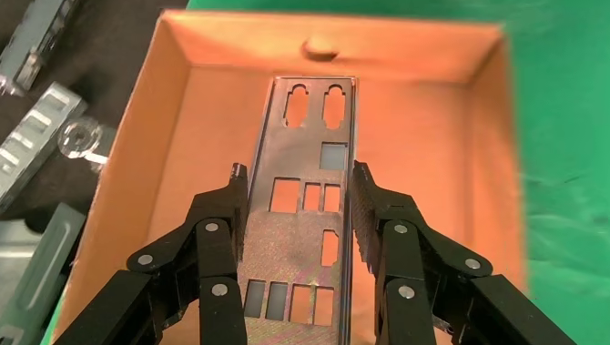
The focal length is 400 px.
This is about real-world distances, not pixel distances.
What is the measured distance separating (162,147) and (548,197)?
0.736ft

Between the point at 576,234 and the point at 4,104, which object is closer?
the point at 576,234

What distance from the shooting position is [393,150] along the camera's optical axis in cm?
23.8

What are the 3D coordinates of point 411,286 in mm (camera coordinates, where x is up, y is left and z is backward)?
(-28, -26, -100)

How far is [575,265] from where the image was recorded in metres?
0.211

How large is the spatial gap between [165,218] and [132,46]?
19.6cm

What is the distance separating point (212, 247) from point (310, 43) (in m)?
0.161

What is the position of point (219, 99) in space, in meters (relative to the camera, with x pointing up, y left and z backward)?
(0.048, 0.057, -0.259)

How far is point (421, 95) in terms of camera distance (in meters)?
0.248

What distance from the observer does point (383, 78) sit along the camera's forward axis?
0.254 metres

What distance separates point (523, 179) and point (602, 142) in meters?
0.049

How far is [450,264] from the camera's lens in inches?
4.40

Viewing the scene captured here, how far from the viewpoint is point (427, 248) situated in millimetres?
121

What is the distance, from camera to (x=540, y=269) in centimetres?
21.1

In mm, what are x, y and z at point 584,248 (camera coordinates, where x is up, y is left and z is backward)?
(-39, -145, -213)

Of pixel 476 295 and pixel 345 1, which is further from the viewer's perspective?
pixel 345 1

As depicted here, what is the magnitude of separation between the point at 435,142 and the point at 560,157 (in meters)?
0.067

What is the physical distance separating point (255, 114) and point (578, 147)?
18.9cm

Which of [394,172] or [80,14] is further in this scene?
[80,14]

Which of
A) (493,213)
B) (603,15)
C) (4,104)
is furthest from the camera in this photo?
(4,104)

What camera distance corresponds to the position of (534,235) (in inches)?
8.55

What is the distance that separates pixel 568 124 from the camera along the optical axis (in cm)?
23.5

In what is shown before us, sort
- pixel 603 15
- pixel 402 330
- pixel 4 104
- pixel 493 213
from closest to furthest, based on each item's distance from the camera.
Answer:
pixel 402 330 → pixel 493 213 → pixel 603 15 → pixel 4 104
